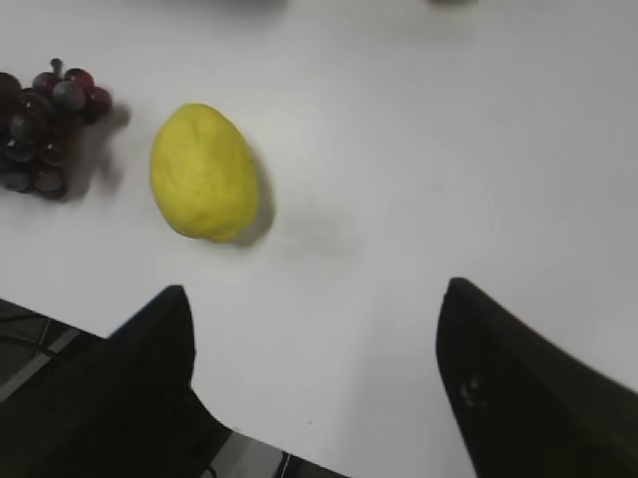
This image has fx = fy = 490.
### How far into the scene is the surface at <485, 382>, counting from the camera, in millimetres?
Looks like 93 millimetres.

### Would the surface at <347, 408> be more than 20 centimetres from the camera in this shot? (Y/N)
Y.

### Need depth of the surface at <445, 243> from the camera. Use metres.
Somewhere near 0.314 metres.

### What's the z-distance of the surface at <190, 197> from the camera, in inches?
The depth is 10.6 inches.

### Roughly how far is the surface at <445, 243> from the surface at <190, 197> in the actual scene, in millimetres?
Looks like 160 millimetres.

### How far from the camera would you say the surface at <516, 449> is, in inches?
Depth: 3.2 inches.

